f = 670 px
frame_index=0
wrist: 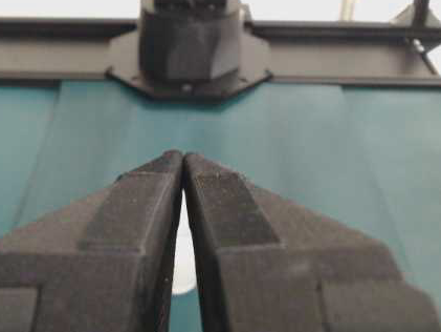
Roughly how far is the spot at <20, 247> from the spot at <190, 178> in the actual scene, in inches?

Just about 2.1 inches.

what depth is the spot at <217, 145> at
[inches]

25.5 inches from the camera.

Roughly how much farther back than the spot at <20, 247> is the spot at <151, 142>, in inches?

21.7 inches more distance.

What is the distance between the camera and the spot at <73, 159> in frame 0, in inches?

That's 24.3 inches.

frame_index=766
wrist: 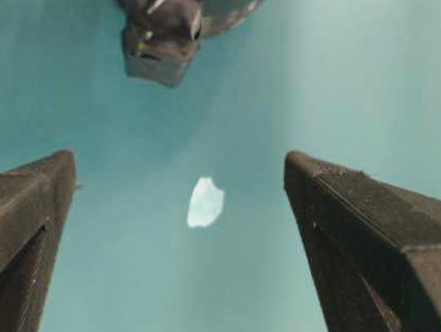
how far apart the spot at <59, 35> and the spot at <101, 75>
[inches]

Approximately 0.8 inches.

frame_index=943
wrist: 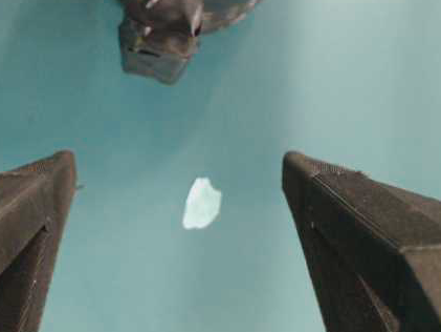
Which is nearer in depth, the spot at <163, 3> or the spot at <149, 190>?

The spot at <163, 3> is closest.

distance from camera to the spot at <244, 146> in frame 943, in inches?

9.4 inches from the camera.

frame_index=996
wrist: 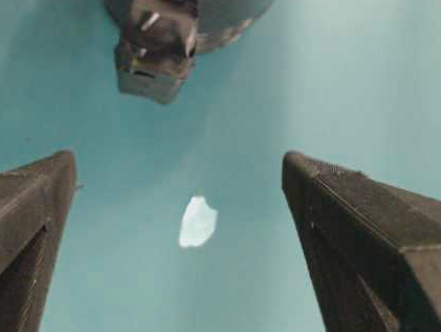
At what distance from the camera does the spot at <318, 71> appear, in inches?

9.9 inches or so.

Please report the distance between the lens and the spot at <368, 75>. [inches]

Close to 9.9 inches.

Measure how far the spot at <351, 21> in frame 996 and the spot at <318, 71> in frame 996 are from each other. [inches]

Roughly 0.9 inches in a straight line.

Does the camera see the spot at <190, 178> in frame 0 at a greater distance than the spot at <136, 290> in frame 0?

Yes.

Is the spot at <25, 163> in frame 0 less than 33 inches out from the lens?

Yes.

